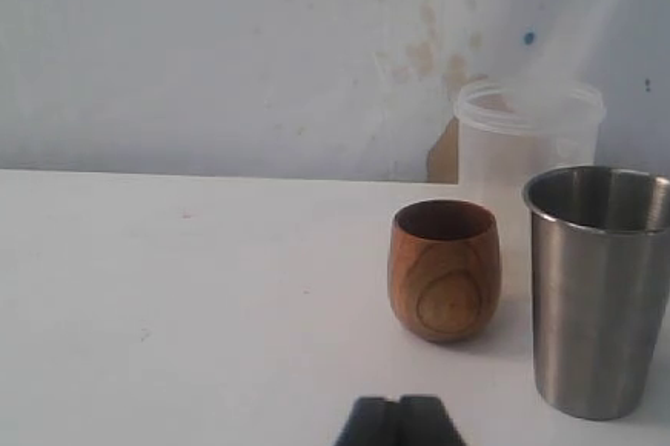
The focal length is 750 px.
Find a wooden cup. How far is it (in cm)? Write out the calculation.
Pixel: (443, 266)
Opposite edges: (444, 200), (444, 342)
Span in the image = 342 - 200 = 142 px
Actual span ~ 9.4 cm
Depth = focal length * actual span / span in the image = 750 * 9.4 / 142 = 49.6 cm
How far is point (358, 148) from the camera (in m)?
0.784
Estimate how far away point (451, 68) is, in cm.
73.6
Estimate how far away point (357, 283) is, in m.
0.573
